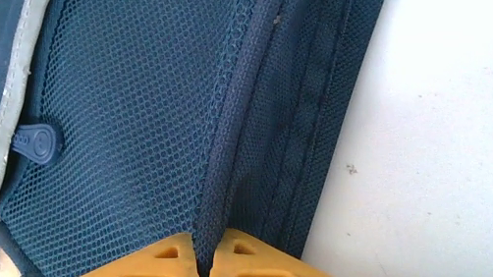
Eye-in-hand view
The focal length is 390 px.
**Question:** In the picture, would the zip slider be moved right or left to get to the bag at (164, 37)?
**Answer:** right

**Question:** The bag at (164, 37) is the goal: which vertical direction on screen gets the zip slider there?
**Answer:** up

